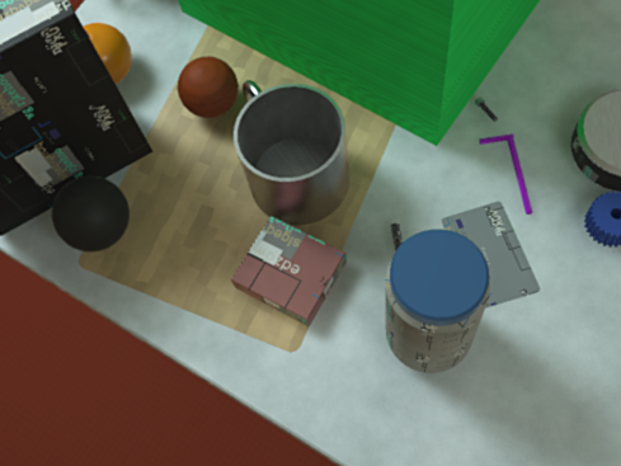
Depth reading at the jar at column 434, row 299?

19.9 inches.

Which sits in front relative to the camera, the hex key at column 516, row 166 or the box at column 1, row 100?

The box.

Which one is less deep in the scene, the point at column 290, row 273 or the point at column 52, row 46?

The point at column 52, row 46.

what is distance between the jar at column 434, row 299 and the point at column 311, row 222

8.1 inches.

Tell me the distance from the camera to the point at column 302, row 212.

26.2 inches.

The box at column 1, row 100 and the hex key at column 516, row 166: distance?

16.8 inches.

